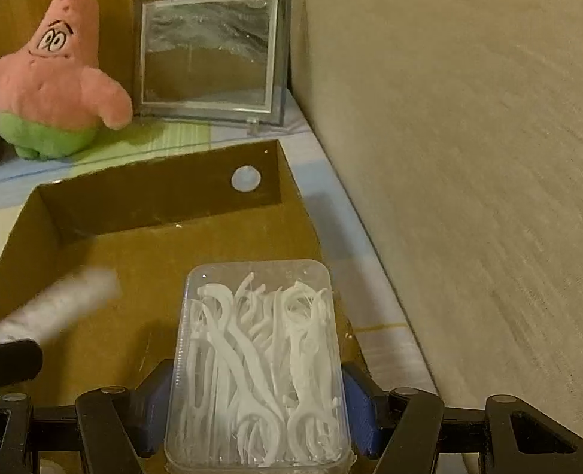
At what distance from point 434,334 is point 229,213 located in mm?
208

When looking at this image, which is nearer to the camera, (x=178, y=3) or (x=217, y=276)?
(x=217, y=276)

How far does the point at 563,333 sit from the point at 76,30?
1.849 feet

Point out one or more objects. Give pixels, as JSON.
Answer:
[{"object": "remote", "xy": [68, 303]}]

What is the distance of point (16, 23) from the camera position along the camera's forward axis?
48.5cm

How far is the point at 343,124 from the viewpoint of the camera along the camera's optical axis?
0.41 metres

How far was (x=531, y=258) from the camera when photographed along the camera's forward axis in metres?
0.16

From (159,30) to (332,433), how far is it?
0.54 meters

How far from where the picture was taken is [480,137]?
0.18 metres

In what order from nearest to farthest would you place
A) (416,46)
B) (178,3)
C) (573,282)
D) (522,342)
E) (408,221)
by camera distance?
(573,282) < (522,342) < (416,46) < (408,221) < (178,3)

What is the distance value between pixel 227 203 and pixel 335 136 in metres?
0.13

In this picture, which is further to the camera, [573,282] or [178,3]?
[178,3]

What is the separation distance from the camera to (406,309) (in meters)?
0.30

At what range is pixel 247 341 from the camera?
0.13m

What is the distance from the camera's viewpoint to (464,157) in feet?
0.66

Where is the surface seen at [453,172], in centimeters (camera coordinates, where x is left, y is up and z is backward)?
(-8.2, 3.3, -21.6)

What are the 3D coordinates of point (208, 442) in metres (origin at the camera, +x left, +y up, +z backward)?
(0.021, -0.054, -0.107)

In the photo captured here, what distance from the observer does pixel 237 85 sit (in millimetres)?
510
